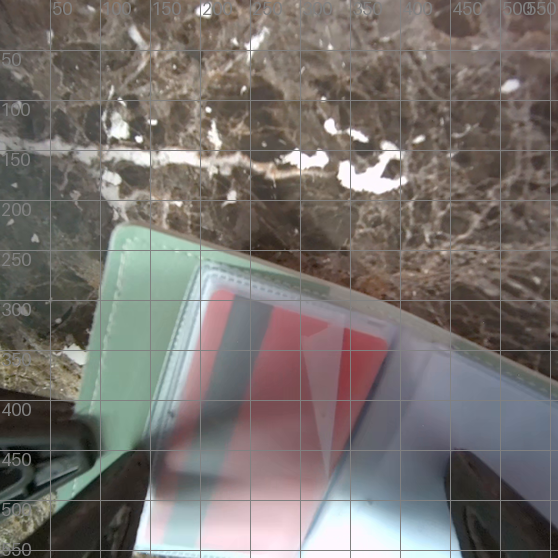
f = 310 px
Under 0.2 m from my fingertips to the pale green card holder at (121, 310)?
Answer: yes
